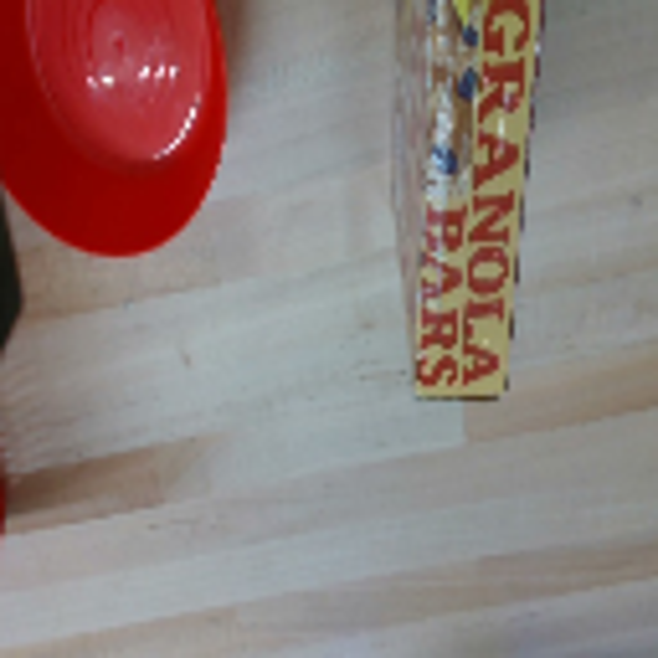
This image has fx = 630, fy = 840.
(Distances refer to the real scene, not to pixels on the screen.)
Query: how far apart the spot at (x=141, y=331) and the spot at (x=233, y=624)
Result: approx. 17.8 centimeters
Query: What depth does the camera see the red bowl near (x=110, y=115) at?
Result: approx. 33.5 centimeters
